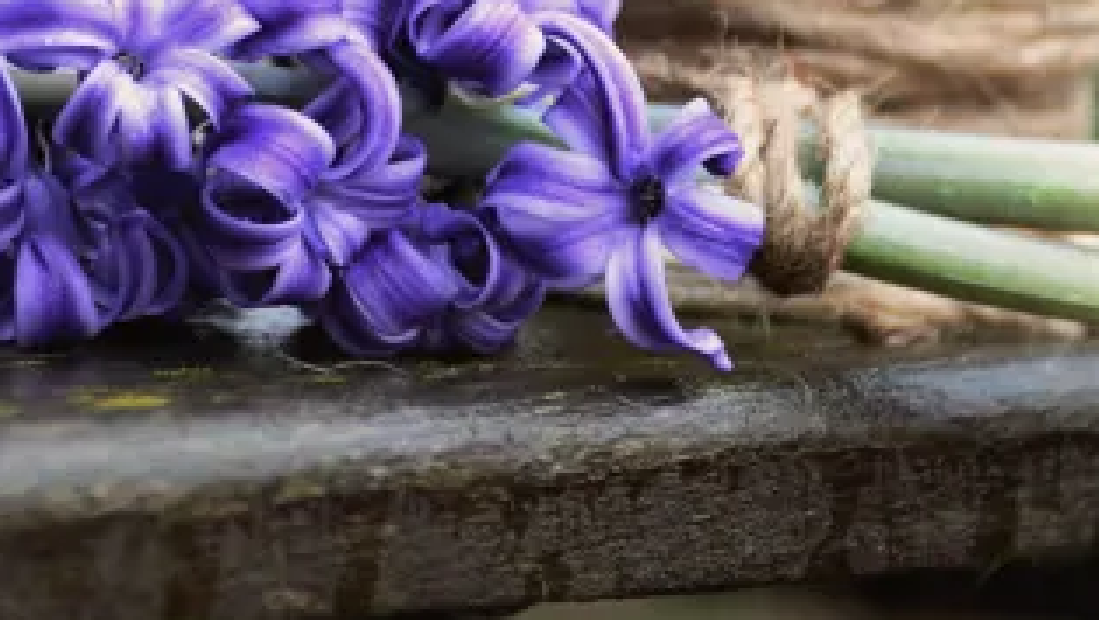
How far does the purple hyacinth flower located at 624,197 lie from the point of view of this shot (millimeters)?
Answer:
456 mm or so.
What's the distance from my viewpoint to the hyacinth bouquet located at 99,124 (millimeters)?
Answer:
About 448 mm from the camera.
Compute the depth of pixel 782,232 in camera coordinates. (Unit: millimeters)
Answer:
The camera is 473 mm from pixel 782,232.
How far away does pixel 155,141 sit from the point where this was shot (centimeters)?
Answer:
The camera is 44.8 cm from pixel 155,141.
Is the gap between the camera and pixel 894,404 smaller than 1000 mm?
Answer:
yes
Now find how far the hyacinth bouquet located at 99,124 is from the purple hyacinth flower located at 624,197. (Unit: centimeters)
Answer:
5.6 cm or so.
